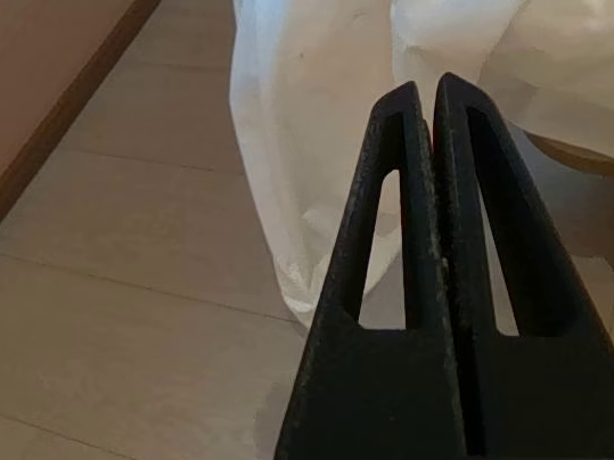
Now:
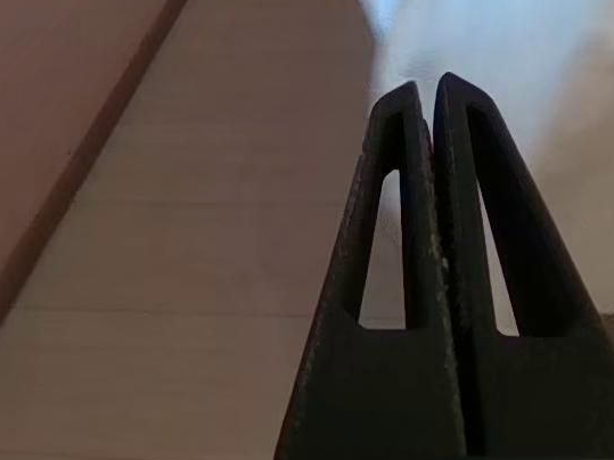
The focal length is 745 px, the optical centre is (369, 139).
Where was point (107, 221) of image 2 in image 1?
[139, 81]
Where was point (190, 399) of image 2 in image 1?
[167, 241]
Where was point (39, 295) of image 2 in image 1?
[74, 140]
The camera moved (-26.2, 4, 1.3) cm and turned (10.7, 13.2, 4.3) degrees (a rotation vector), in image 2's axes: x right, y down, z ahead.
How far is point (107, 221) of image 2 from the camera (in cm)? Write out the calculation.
In image 1: (139, 81)
Lens distortion: small
Corrected for the turn = (139, 81) rotated by (-10.7, -13.2, -4.3) degrees = (-68, 249)
Disparity in x = -68 - 107 = -175 px
Pixels from centre = -68 - 369 = -437 px
Depth = (focal length × move right - pixels from centre × move ahead) / disparity = (745 × (-26.2) - (-437) × 1.3) / (-175) = (-19519 - (-568.1)) / (-175) = -18950.9 / (-175) = 108.3 cm
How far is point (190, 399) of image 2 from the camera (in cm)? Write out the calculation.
In image 1: (167, 241)
Lens distortion: small
Corrected for the turn = (167, 241) rotated by (-10.7, -13.2, -4.3) degrees = (-34, 431)
Disparity in x = -34 - 190 = -224 px
Pixels from centre = -34 - 369 = -403 px
Depth = (focal length × move right - pixels from centre × move ahead) / disparity = (745 × (-26.2) - (-403) × 1.3) / (-224) = (-19519 - (-523.9)) / (-224) = -18995.1 / (-224) = 84.8 cm
